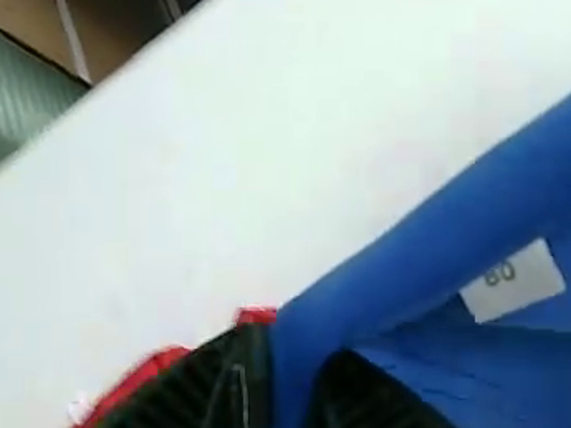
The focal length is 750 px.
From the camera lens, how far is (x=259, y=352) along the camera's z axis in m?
0.12

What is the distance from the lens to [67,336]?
493mm

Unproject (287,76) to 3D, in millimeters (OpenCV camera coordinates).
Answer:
(1, -85, 470)

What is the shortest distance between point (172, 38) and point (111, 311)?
19.4 centimetres

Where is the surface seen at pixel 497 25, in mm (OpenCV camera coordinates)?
(116, -103, 409)

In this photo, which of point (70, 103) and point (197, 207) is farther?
point (70, 103)

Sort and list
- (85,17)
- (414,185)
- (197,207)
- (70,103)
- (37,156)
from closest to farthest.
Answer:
(414,185), (197,207), (37,156), (70,103), (85,17)

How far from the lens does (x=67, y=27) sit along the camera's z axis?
4.439 feet

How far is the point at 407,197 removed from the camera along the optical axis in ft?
1.32

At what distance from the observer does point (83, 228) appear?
0.52 meters

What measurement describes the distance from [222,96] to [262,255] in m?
0.12

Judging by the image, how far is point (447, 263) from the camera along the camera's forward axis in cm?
11.6

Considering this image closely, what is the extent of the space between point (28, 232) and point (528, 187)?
482 mm

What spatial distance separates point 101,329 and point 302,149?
0.17 m

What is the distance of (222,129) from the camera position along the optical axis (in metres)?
0.48

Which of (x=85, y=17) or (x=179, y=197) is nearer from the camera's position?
(x=179, y=197)

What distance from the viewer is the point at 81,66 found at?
132.1cm

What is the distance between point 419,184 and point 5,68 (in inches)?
34.93

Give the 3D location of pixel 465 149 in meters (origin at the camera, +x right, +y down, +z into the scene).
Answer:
(0.096, -0.034, 0.396)

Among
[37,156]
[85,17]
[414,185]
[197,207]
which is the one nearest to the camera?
[414,185]

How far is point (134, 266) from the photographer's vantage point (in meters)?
0.48

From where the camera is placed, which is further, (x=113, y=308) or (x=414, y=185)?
(x=113, y=308)

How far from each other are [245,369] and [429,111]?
316mm
